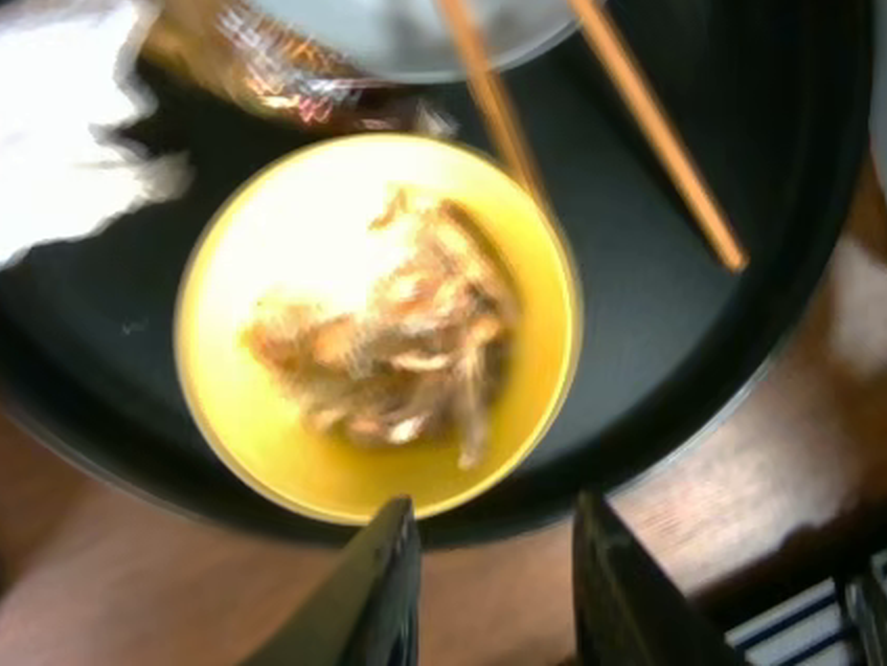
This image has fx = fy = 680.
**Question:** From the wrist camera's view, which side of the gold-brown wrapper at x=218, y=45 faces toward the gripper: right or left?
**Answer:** right

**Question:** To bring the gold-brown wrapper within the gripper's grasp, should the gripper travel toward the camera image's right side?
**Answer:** no

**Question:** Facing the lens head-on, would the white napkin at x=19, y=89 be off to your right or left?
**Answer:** right

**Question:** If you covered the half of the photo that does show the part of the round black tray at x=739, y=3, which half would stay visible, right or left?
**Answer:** left

